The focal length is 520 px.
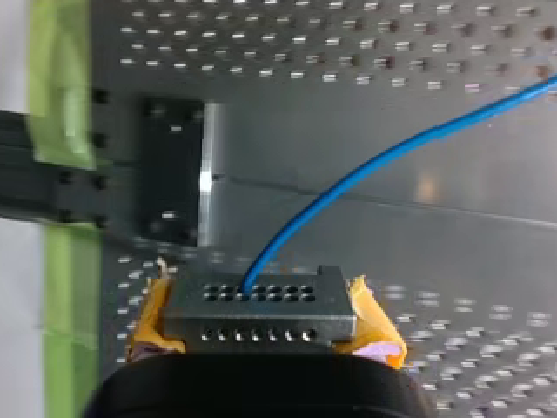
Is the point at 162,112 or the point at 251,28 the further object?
the point at 162,112

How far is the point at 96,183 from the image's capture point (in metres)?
0.38

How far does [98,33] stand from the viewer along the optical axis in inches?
14.05

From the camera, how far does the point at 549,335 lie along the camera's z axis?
0.31 meters

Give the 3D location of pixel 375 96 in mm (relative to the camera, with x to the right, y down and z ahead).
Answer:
(56, -66, 313)

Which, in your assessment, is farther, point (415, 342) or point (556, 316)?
point (415, 342)

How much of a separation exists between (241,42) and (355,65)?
74 mm

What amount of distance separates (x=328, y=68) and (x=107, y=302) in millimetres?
234

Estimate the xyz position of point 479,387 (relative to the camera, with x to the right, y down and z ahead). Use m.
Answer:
(0.121, 0.108, 0.322)

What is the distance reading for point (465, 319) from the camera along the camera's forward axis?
1.045 ft

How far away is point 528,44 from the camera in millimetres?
287

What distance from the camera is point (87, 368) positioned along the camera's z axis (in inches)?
15.98

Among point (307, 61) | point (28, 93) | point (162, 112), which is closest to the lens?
point (307, 61)

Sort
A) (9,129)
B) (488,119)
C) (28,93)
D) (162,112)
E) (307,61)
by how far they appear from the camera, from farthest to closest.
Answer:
(9,129) → (28,93) → (162,112) → (307,61) → (488,119)

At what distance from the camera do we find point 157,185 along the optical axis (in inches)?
14.14

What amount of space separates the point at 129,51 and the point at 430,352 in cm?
27.6

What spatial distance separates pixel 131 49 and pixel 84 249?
0.15 metres

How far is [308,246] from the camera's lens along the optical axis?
1.112 ft

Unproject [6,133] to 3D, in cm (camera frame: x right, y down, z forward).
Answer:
(-21.2, -5.9, 40.1)

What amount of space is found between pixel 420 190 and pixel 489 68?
0.07 metres

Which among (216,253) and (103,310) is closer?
(216,253)

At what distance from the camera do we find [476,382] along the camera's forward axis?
1.057ft

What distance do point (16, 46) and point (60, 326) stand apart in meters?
0.21
